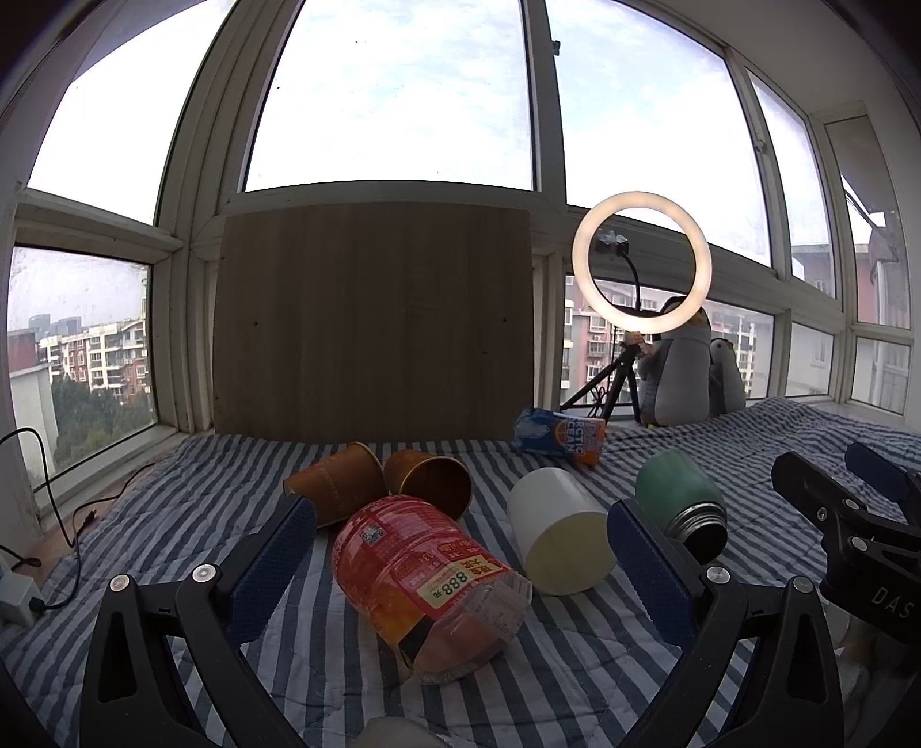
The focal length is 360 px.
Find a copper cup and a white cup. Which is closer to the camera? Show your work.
Copper cup: at (436, 479), depth ≈ 32.5 cm
White cup: at (558, 523), depth ≈ 21.6 cm
Compare the depths: 21.6 < 32.5
Closer: white cup
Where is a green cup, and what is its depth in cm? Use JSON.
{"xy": [679, 497], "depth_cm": 25.2}
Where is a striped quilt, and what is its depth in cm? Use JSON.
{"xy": [586, 660], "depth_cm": 15.9}
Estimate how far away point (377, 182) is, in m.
0.547
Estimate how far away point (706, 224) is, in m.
0.721
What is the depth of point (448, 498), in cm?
33.3
